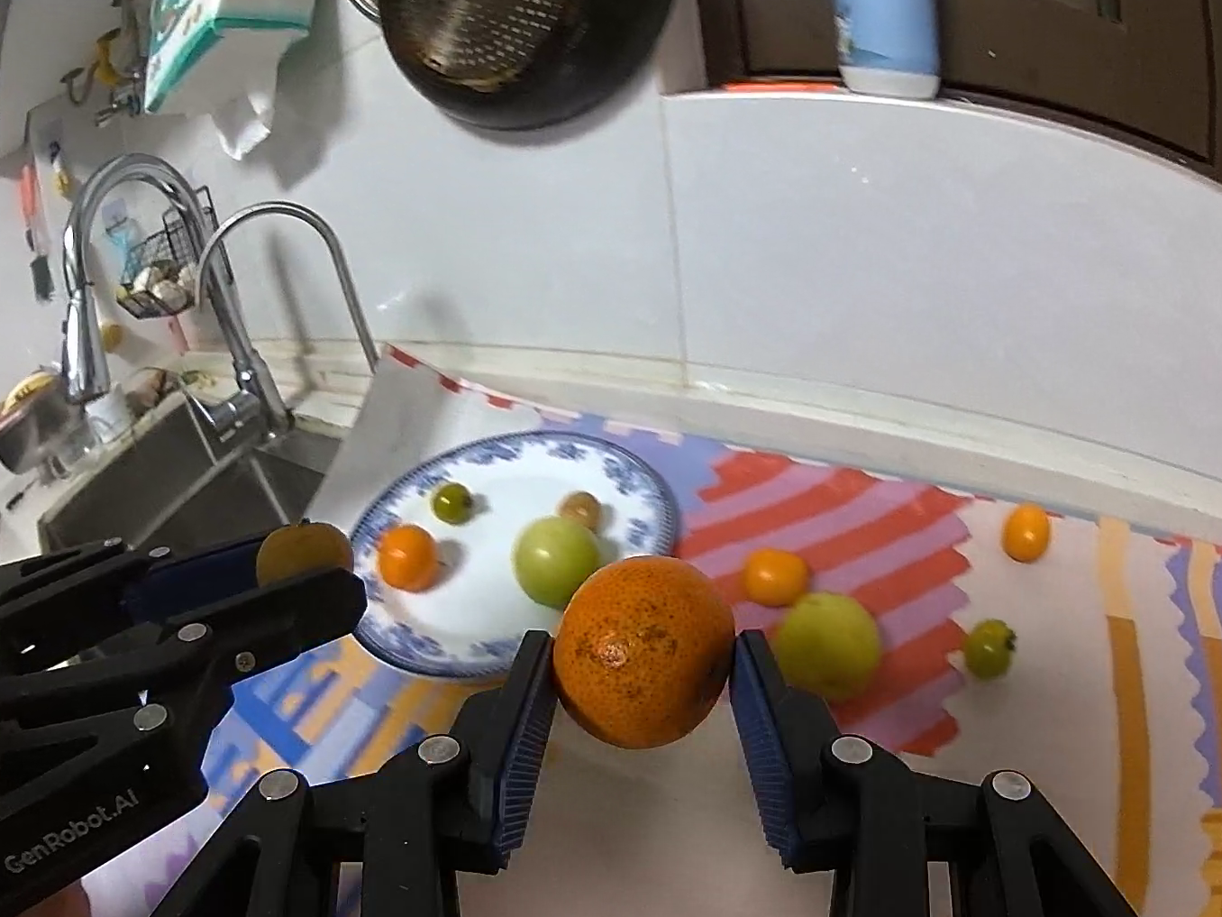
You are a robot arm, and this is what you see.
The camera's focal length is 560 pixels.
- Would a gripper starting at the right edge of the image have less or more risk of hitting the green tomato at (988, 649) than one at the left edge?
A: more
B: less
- A
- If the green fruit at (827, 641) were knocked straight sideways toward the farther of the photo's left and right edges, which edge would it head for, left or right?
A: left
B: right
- A
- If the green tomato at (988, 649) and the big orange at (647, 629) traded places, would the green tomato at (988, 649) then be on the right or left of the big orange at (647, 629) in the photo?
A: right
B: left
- B
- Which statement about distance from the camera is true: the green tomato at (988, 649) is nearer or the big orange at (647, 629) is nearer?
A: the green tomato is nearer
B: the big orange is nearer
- B
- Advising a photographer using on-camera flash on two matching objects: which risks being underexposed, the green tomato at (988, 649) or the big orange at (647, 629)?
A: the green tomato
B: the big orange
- A
